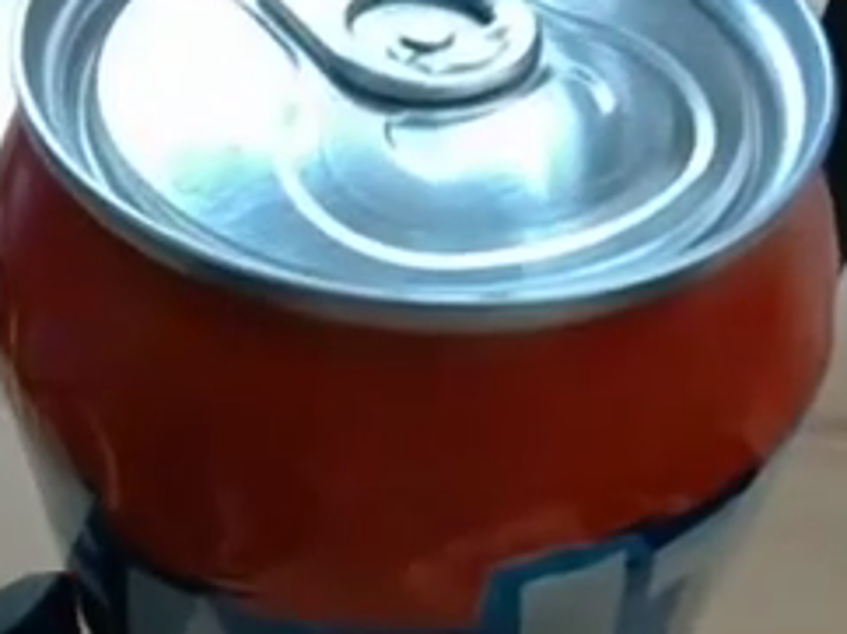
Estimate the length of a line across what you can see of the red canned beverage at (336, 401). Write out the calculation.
Actual span ≈ 6.0 cm
Endpoints: (12, 401), (810, 401)
Span in pixels = 810 - 12 = 798 px
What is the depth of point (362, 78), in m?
0.083
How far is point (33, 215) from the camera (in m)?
0.083
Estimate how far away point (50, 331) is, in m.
0.082
